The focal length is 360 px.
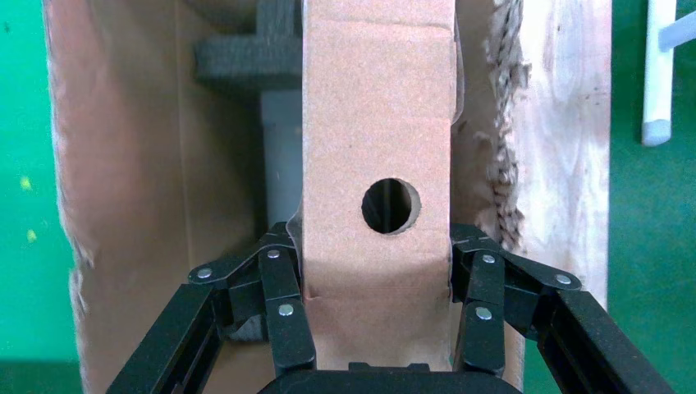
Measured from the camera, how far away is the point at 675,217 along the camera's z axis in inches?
17.12

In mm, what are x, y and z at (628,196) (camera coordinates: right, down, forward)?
(341, -5, 434)

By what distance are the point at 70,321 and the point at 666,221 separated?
2.553 ft

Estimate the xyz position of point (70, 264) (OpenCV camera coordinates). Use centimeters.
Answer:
(-36.6, 8.3, 46.3)

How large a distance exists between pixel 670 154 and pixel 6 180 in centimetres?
82.1

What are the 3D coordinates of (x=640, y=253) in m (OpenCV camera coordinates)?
(0.363, 0.065, 0.443)

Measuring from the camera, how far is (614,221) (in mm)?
439

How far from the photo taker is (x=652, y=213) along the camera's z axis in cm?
43.6

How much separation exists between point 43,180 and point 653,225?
76.3cm

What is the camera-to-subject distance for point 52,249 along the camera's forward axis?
46.0cm

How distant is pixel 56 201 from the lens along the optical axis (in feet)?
1.479

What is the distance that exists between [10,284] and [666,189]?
842 mm

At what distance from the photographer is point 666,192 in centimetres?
43.2

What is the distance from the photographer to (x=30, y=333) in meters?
0.476

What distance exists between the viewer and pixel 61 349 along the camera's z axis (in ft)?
1.572

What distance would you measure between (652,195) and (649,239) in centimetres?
5.4

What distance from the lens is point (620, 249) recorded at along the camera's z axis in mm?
443
